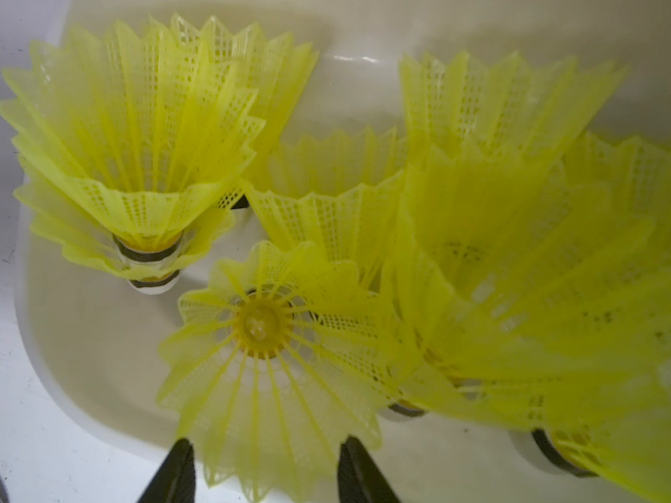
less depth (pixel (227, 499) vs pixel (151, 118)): pixel (151, 118)
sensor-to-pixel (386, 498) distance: 77 millimetres
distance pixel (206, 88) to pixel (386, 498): 117 millimetres
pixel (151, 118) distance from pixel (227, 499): 167 millimetres
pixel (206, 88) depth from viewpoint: 118 millimetres
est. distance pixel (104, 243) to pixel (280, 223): 57 millimetres
